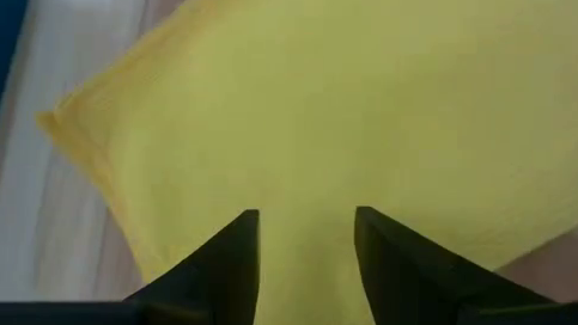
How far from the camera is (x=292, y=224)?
15.1cm

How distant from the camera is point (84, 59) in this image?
0.220 m

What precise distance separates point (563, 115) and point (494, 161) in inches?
0.93

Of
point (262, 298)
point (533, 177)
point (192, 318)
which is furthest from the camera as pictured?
point (262, 298)

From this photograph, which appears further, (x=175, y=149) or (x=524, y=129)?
(x=175, y=149)

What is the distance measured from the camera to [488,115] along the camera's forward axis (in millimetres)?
130

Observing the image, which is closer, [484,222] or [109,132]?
[484,222]

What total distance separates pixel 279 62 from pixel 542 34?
0.305 ft

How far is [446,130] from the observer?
0.442 feet

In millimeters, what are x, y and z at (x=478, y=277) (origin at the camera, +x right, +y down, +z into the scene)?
(32, 19, 67)

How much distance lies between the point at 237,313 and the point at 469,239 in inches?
3.36

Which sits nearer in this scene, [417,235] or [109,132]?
[417,235]

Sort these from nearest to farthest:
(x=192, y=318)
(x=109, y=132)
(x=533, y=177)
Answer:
(x=192, y=318) < (x=533, y=177) < (x=109, y=132)

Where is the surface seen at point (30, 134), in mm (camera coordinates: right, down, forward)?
(-160, -17, 230)

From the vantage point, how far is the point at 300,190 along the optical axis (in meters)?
0.152

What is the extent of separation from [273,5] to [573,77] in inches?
4.45

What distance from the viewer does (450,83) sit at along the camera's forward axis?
0.137 meters

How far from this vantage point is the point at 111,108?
19.0 centimetres

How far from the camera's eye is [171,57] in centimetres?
18.4

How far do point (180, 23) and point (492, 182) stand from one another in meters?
0.151

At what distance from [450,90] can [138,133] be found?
13.8cm

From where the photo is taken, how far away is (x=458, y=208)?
0.129 meters

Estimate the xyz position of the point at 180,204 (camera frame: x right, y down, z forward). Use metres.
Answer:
(-0.049, 0.019, 0.171)
